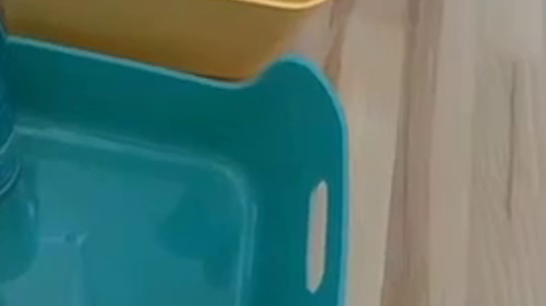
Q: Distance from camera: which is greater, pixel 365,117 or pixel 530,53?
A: Pixel 530,53, I'd say.
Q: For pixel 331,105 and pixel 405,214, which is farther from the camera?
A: Pixel 405,214 lies farther out.
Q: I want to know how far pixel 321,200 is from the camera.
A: Estimated at 29.3 cm.
